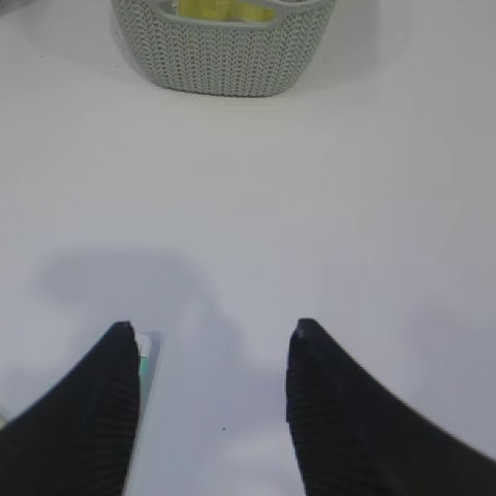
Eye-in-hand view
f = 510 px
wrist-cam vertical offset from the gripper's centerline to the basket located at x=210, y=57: 1.5 inches up
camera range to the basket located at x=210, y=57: 13.2 inches
